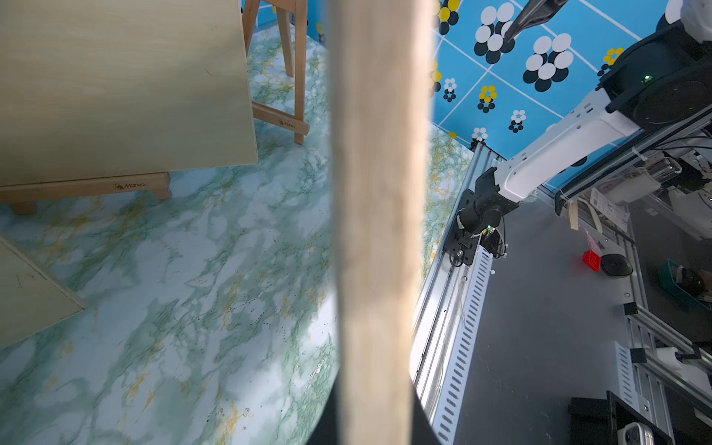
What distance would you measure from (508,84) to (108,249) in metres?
0.880

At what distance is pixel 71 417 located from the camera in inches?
11.07

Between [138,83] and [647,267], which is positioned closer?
[138,83]

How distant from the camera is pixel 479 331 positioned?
0.486 m

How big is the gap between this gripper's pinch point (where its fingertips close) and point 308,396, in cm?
33.7

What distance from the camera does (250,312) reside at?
0.380 metres

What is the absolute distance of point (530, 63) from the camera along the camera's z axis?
0.607m

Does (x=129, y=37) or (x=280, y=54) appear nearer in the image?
(x=129, y=37)

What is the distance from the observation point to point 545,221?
0.711 meters

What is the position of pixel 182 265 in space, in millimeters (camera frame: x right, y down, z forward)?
(-287, 81, 385)

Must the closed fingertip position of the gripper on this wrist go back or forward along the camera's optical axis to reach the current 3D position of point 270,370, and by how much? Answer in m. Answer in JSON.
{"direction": "forward", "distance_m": 0.260}

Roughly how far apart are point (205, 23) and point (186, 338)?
400mm

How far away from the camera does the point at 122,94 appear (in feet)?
1.108

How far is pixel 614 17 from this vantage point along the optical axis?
1.626ft

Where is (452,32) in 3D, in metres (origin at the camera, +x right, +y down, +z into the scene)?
(0.217, -0.429, 0.647)

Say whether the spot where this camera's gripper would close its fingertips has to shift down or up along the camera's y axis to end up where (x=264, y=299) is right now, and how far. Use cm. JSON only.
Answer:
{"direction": "down", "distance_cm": 8.3}

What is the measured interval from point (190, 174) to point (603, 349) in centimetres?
92.7

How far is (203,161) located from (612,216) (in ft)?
3.613

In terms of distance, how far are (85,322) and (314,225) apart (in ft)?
1.064

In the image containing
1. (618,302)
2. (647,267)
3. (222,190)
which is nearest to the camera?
(222,190)

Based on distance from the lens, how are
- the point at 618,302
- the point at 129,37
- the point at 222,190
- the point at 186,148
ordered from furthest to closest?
the point at 618,302 → the point at 222,190 → the point at 186,148 → the point at 129,37

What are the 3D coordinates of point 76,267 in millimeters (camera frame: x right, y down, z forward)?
(-401, 75, 343)

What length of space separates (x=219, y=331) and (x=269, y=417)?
12.7 cm

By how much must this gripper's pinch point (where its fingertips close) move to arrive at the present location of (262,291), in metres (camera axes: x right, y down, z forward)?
(-0.169, 0.072, 0.303)

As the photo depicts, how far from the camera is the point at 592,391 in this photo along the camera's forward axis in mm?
497

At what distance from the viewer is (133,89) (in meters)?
0.339

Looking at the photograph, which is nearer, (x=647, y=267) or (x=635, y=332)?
(x=635, y=332)
